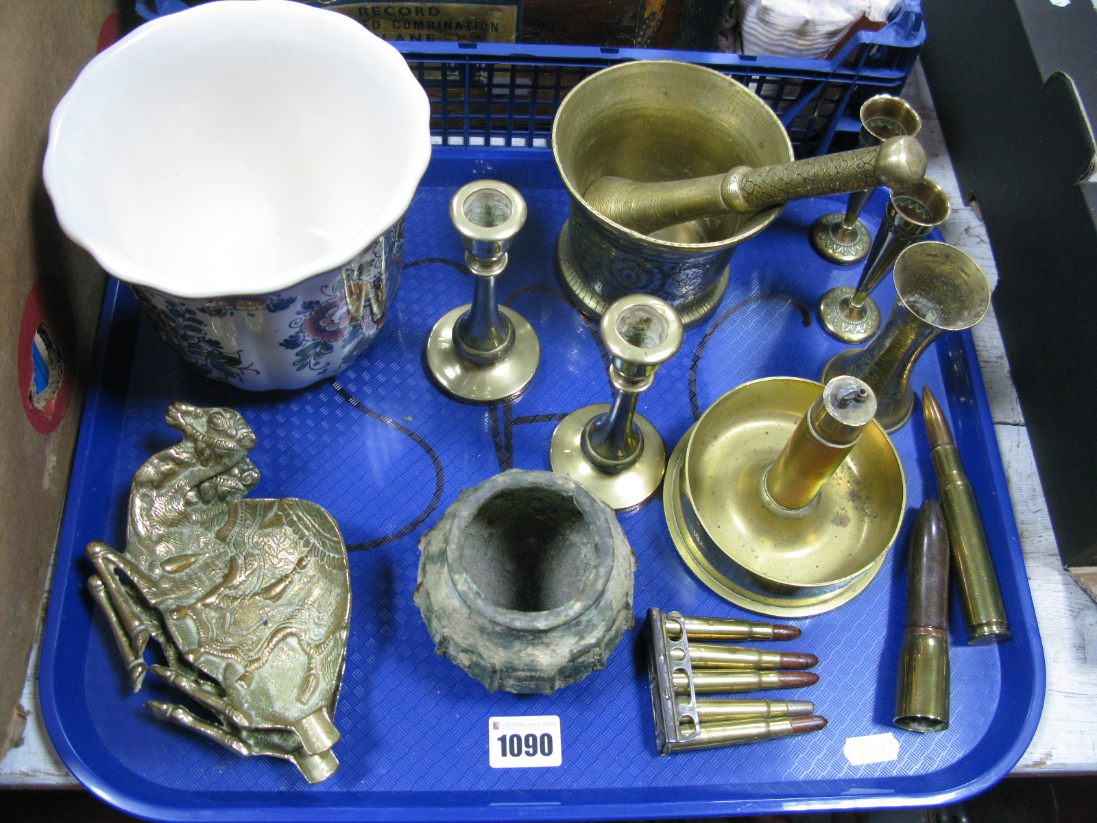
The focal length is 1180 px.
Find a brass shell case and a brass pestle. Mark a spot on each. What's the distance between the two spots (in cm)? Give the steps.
Brass shell case: pixel (925, 628), depth ≈ 60.0 cm
Brass pestle: pixel (757, 186), depth ≈ 58.3 cm
Difference across the image ≈ 23.8 cm
Depth difference = 60.0 − 58.3 = 1.7 cm
Total distance = √(difference across the image² + depth difference²) = √(23.8² + 1.7²) = 23.9 cm
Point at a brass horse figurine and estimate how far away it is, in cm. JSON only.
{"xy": [230, 594], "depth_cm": 58.5}
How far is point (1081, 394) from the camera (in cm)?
63.4
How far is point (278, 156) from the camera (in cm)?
66.6
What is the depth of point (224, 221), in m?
0.669
